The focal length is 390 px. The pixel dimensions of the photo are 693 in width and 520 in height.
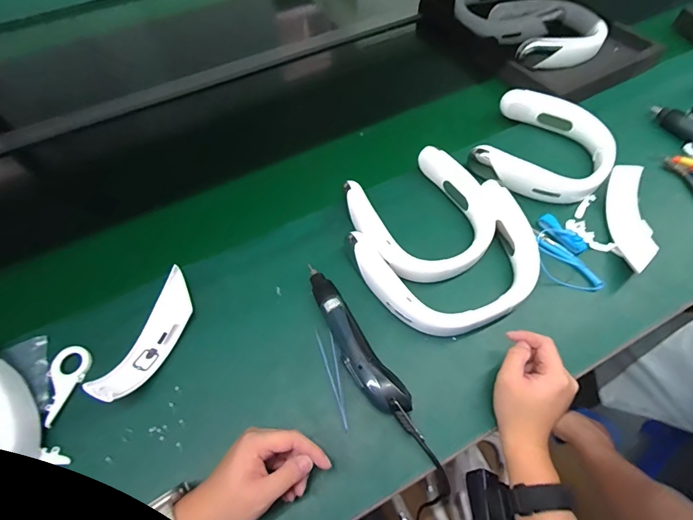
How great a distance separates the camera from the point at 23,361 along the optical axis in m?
0.498

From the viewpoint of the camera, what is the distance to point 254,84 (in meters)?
1.855

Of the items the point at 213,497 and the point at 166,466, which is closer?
the point at 213,497

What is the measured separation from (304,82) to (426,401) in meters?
1.859

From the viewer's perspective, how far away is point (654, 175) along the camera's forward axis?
0.660 metres

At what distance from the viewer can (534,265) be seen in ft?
1.734

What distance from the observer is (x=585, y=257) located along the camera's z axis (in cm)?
58.8

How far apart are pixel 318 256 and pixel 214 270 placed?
153 mm

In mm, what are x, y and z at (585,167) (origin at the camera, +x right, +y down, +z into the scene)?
(416, -160, 682)

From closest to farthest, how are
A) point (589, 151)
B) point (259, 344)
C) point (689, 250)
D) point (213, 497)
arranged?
1. point (213, 497)
2. point (259, 344)
3. point (689, 250)
4. point (589, 151)

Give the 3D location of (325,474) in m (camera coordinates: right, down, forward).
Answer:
(-0.023, 0.240, 0.439)

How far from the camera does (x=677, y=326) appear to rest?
733 mm

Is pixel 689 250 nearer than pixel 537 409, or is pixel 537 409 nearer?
pixel 537 409

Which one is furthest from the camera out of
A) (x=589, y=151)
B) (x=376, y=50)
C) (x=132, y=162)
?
(x=376, y=50)

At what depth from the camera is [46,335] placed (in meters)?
0.519

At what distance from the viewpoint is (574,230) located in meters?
0.602

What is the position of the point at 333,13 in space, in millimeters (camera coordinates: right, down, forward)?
(-77, -1466, 2334)

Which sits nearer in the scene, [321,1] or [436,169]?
[436,169]

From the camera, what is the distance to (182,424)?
466 mm

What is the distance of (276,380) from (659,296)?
52.7 cm

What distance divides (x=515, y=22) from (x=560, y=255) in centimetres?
56.7

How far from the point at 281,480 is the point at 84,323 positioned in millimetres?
358
